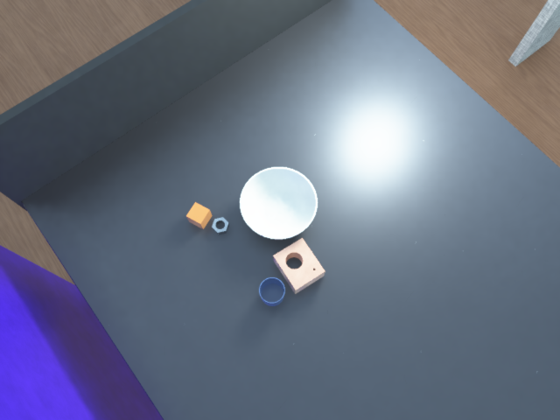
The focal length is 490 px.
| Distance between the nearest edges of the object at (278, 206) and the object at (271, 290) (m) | 0.078 meters |
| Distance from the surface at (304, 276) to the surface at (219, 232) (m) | 0.209 meters |
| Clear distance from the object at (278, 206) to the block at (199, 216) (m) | 0.070 meters |
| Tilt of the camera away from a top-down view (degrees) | 21° |
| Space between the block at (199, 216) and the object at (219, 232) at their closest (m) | 0.014 meters |
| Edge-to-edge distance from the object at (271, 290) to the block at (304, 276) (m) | 0.014 meters |
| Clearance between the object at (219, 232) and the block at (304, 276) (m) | 0.120 meters |
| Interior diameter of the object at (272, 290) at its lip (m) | 0.049 meters |
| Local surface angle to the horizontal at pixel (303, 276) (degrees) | 0° |
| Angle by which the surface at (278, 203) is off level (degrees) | 0° |
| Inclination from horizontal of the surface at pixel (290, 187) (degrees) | 46° |
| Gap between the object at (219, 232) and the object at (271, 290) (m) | 0.143 meters |
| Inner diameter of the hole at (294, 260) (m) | 0.036 meters |
